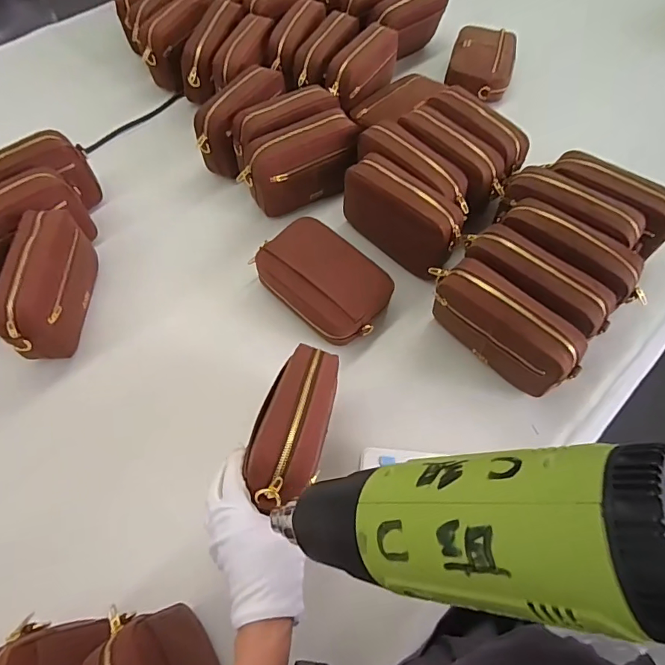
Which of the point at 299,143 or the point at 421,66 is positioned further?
the point at 421,66

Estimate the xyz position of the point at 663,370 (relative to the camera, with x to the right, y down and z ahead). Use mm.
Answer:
(1254, 143, 1709)

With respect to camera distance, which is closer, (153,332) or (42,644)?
(42,644)

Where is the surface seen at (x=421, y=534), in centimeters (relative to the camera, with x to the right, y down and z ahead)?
(4.3, 9.8, 21.9)

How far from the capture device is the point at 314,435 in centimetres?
45.9

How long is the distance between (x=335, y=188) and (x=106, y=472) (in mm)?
564

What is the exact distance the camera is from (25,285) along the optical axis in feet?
1.84

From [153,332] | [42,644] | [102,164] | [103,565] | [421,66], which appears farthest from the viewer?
[421,66]

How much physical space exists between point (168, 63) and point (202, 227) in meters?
0.36

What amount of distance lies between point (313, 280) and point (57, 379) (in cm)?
39.9

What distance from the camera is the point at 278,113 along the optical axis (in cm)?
70.9

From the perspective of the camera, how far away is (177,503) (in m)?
0.65

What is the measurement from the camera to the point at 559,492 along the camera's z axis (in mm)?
177

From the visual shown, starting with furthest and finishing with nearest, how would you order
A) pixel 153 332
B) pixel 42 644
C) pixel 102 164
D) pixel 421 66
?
pixel 421 66 > pixel 102 164 > pixel 153 332 > pixel 42 644

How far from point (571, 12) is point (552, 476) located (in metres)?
1.49

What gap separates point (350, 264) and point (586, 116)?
42.57 inches

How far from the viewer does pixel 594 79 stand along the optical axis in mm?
1227

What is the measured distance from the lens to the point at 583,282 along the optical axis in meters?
0.55

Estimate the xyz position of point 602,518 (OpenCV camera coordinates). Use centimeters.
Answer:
(9.7, 6.7, 16.1)

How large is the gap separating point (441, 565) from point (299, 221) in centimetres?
54.4

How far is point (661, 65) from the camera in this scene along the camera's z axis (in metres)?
1.06

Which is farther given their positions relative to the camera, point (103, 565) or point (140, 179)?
point (140, 179)

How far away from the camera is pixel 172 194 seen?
78.2 centimetres
